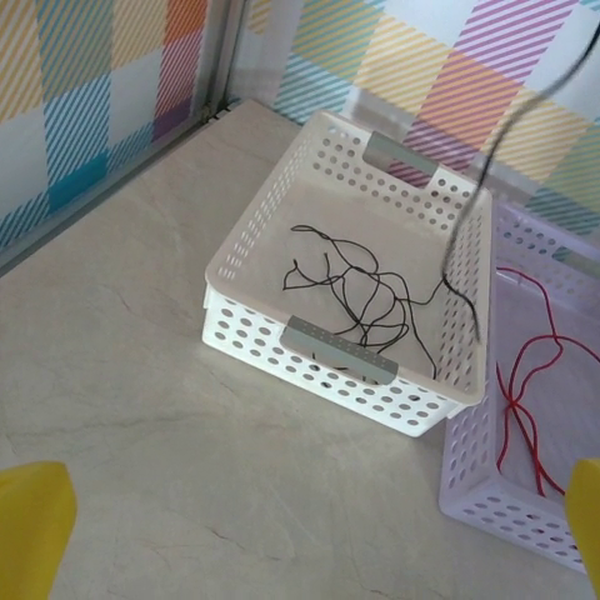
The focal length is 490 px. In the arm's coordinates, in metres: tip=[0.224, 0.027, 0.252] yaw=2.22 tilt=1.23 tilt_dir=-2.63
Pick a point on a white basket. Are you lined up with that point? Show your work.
White basket: pixel (335, 381)
Spot straight below the gripper: below the picture
Offset right in the picture ≈ 0.087 m
Offset up in the picture ≈ 0.166 m
Picture right, in the arm's axes = (cos(yaw), sin(yaw)) = (cos(2.22), sin(2.22)) = (-0.605, 0.797)
Picture up, in the arm's axes = (-sin(yaw), cos(yaw)) = (-0.797, -0.605)
Move = offset right × picture right + offset up × picture up = 0.087 × (-0.605, 0.797) + 0.166 × (-0.797, -0.605) = (-0.185, -0.031) m
New position = tip + move = (0.224, 0.027) + (-0.185, -0.031) = (0.039, -0.004) m
Length of the move = √((-0.185)² + (-0.031)²) = 0.188 m
Lined up (within 0.02 m)? 0.188 ≥ 0.02, so no
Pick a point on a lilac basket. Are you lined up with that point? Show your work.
Lilac basket: pixel (480, 495)
Spot straight below the gripper: below the picture
Offset right in the picture ≈ 0.179 m
Offset up in the picture ≈ 0.085 m
Picture right, in the arm's axes = (cos(yaw), sin(yaw)) = (cos(2.22), sin(2.22)) = (-0.605, 0.797)
Picture up, in the arm's axes = (-sin(yaw), cos(yaw)) = (-0.797, -0.605)
Move = offset right × picture right + offset up × picture up = 0.179 × (-0.605, 0.797) + 0.085 × (-0.797, -0.605) = (-0.176, 0.091) m
New position = tip + move = (0.224, 0.027) + (-0.176, 0.091) = (0.048, 0.118) m
Length of the move = √((-0.176)² + 0.091²) = 0.198 m
Lined up (within 0.02 m)? 0.198 ≥ 0.02, so no
